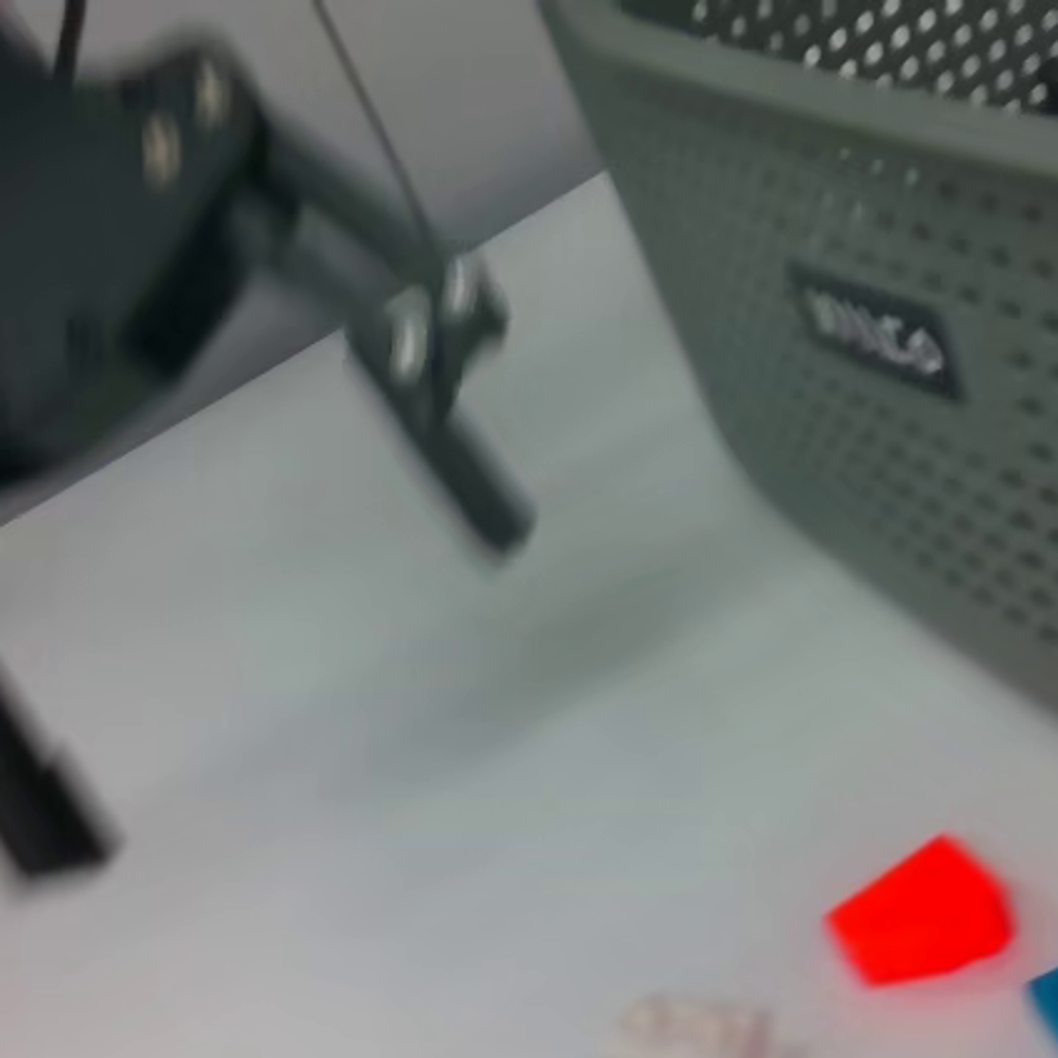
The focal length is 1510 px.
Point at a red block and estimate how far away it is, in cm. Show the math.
Location: (922, 912)
Edges: (856, 973), (993, 876)
Apparent size = √((993 − 856)² + (973 − 876)²) = 168 px
Physical size ≈ 3.4 cm
Depth = focal length × physical size ÷ apparent size = 1510 × 3.4 ÷ 168 = 30.6 cm
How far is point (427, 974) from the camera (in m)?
0.363
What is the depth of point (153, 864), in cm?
43.8
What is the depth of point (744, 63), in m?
0.282
